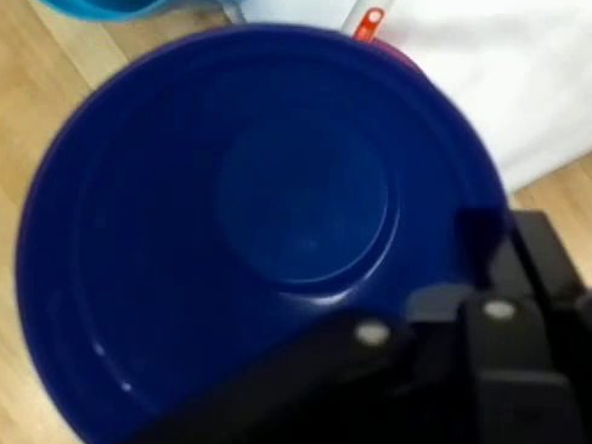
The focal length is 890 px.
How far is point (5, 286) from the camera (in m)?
0.532
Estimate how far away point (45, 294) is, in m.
0.179
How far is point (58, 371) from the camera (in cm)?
17.6
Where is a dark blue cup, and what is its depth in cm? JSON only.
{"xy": [251, 226], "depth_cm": 21.3}
